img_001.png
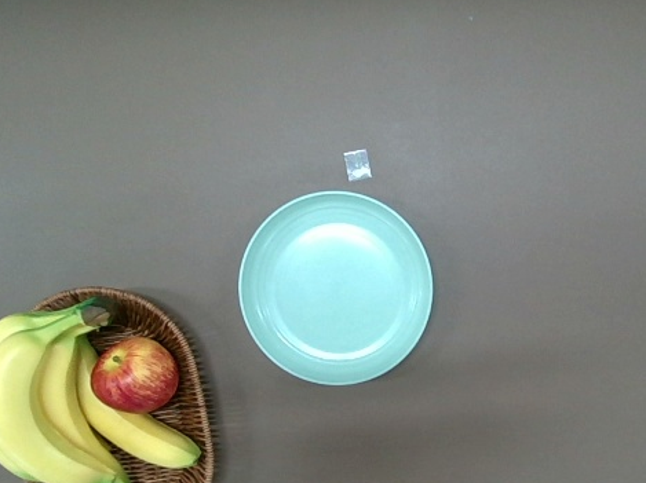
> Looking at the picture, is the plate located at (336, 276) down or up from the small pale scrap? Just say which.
down
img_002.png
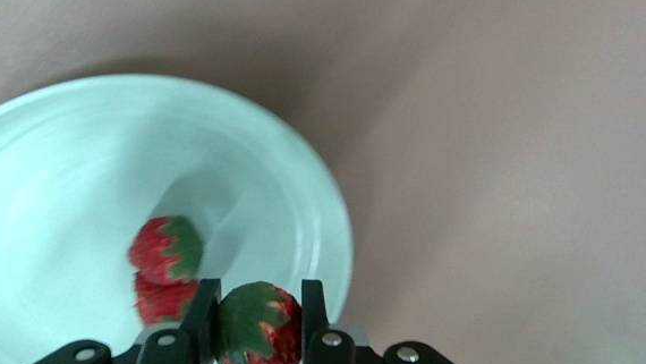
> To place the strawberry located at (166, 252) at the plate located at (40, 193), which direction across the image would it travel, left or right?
left
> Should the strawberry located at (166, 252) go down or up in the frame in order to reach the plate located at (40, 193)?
up
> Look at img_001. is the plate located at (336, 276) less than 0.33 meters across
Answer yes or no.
Yes.
